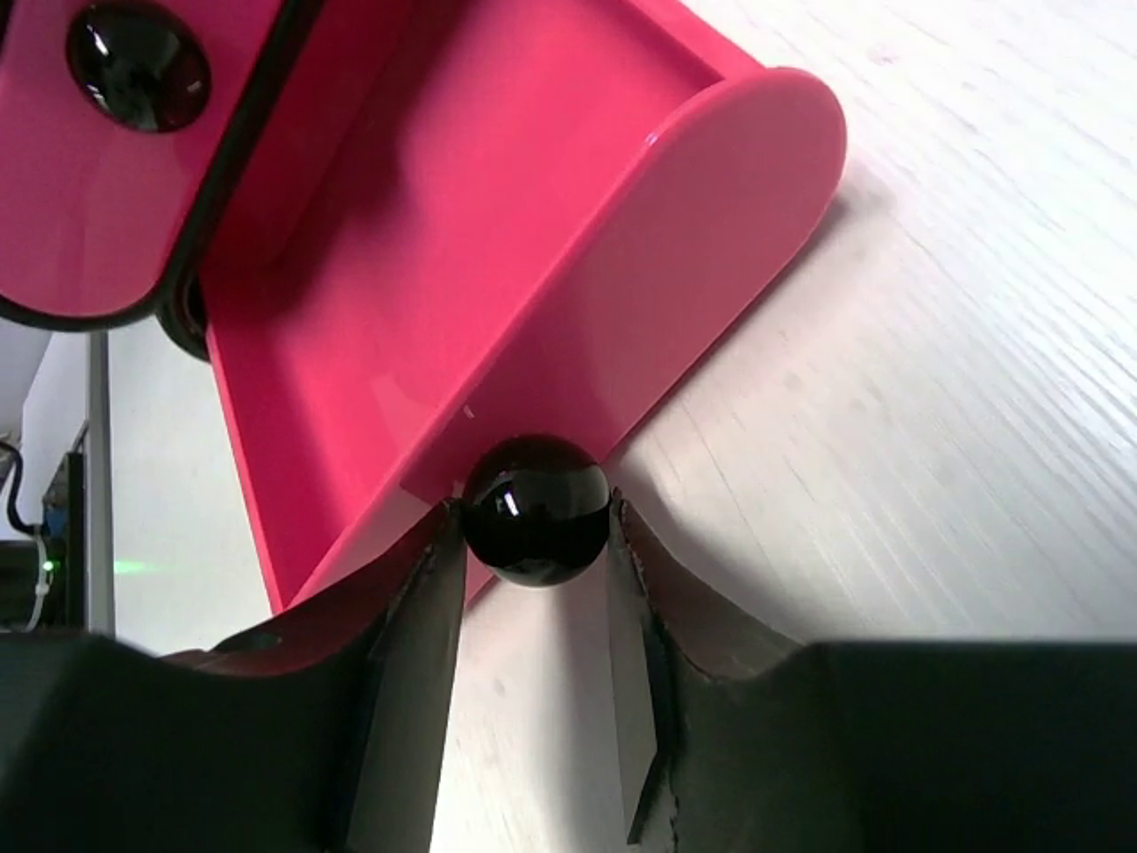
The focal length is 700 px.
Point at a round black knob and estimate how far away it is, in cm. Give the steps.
Pixel: (535, 498)
Edge pixels: (536, 436), (536, 585)
Size in the image = 585 − 436 = 149 px
True size ≈ 2.9 cm
Distance = focal length × true size / size in the image = 700 × 2.9 / 149 = 13.6 cm
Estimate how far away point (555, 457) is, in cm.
13.1
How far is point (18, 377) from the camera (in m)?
0.70
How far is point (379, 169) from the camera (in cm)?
24.4
